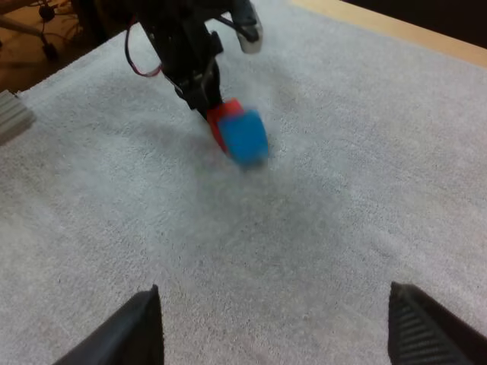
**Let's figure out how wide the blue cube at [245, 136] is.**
roughly 0.045 m

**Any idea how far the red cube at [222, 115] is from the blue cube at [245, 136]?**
That's roughly 0.041 m.

